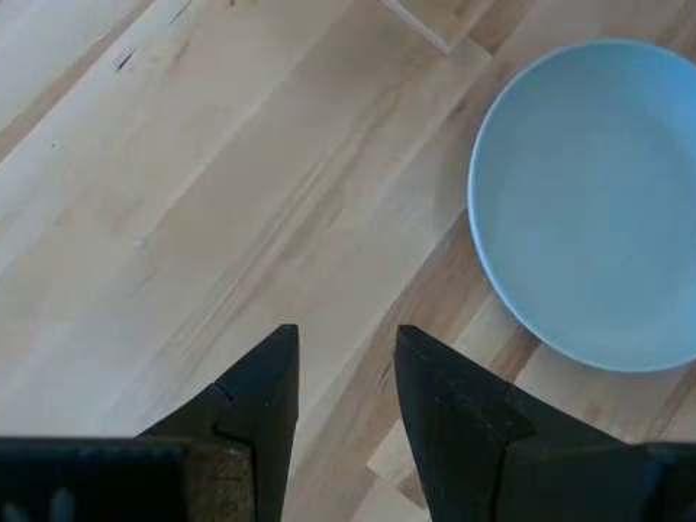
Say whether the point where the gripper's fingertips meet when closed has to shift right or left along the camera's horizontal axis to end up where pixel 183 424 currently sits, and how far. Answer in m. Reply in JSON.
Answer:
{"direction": "left", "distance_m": 0.023}

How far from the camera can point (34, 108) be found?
251 mm

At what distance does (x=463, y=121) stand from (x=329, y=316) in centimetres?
14.9

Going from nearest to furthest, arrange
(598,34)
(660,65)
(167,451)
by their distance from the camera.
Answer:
1. (167,451)
2. (660,65)
3. (598,34)

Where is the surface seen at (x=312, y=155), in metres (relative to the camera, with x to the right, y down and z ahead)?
(-0.022, -0.063, 0.281)

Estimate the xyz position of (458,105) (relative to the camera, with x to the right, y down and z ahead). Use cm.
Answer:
(6.9, -9.8, 30.2)

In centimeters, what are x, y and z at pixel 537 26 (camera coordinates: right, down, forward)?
(12.3, -15.4, 31.8)

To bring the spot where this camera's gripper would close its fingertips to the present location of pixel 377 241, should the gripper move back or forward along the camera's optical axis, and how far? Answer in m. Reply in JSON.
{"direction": "forward", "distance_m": 0.174}

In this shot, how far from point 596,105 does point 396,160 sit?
137mm

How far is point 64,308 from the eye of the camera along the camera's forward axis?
245 millimetres

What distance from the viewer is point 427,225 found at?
29.1 centimetres

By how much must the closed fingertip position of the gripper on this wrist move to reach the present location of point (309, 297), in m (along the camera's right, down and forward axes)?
(-0.024, 0.001, 0.163)

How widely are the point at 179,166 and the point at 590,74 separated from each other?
25.9cm

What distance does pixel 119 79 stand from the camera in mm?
262

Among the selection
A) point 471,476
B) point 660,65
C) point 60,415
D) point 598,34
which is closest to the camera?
point 471,476

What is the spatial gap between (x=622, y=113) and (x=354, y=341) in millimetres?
229

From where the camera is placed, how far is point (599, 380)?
303 mm

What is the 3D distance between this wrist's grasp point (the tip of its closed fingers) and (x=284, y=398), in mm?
35

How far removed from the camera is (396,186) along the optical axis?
28.9 cm

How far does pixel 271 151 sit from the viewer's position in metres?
0.276

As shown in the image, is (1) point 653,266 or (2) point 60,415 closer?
(2) point 60,415

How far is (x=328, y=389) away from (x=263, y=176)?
130mm

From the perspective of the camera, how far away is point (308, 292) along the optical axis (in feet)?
0.895

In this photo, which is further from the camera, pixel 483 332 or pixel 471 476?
pixel 483 332

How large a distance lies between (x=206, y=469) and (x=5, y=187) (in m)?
0.280

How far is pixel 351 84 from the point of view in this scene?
28.9 cm

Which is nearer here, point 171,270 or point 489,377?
point 489,377
